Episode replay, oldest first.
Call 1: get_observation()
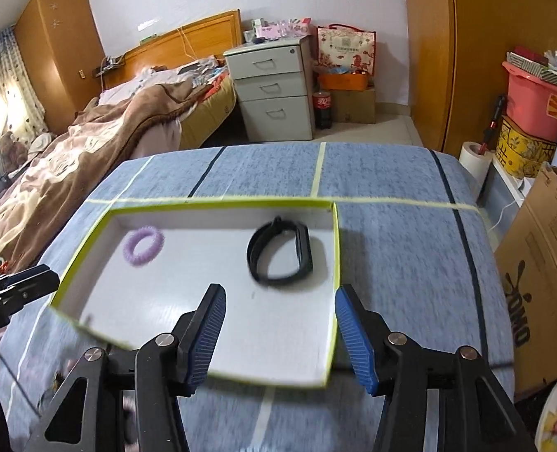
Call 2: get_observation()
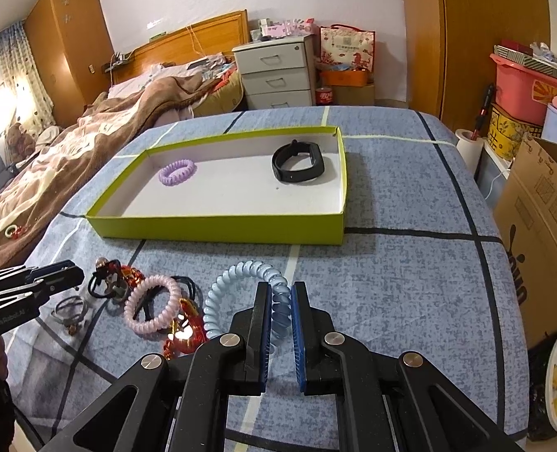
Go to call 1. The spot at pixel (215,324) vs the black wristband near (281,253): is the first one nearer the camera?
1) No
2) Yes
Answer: 2
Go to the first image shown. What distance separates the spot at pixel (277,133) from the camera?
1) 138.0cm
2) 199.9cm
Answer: 1
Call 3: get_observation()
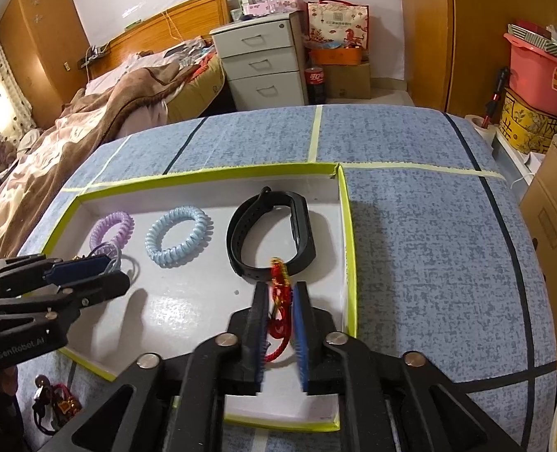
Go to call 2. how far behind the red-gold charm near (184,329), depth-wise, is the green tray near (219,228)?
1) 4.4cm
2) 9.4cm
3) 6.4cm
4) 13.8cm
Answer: 1
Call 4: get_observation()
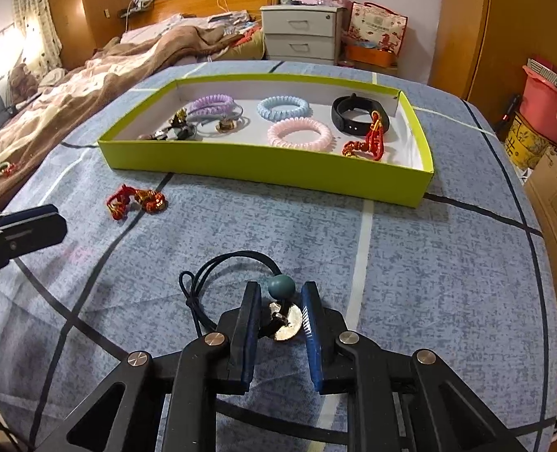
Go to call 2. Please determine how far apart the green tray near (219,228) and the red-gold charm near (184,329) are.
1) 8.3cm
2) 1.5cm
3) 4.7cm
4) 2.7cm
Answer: 1
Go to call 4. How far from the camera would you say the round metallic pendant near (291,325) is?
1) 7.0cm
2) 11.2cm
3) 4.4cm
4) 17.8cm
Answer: 2
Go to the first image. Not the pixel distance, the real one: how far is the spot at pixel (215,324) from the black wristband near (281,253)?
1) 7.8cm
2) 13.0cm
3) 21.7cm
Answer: 2
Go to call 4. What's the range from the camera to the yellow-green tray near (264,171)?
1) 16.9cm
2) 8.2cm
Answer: 1
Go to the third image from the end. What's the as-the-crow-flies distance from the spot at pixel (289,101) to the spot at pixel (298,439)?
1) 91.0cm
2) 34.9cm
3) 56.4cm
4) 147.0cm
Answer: 4
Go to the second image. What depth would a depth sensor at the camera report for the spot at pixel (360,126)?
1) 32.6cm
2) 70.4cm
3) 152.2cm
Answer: 1
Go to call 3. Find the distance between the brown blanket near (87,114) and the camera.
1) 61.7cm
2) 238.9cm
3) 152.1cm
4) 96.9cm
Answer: 4
